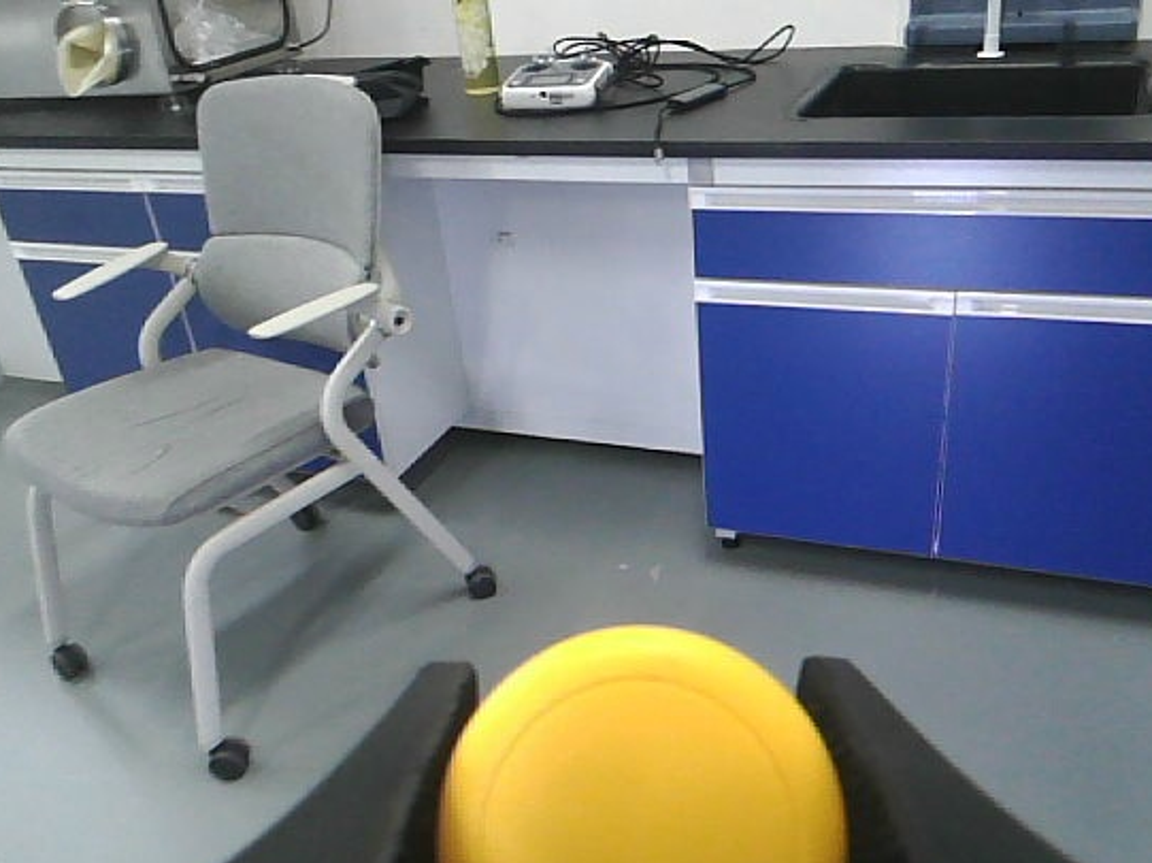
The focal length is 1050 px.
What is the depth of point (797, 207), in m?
1.524
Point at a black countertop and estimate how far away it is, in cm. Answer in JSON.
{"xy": [595, 118], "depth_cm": 168.2}
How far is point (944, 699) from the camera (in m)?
1.585
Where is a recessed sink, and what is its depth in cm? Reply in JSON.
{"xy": [978, 86], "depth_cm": 178.7}
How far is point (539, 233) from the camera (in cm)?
208.9
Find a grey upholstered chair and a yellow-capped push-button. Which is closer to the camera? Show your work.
Grey upholstered chair: at (190, 405), depth: about 166.0 cm
Yellow-capped push-button: at (642, 821), depth: about 9.0 cm
Depths: 9.0 < 166.0
Answer: yellow-capped push-button
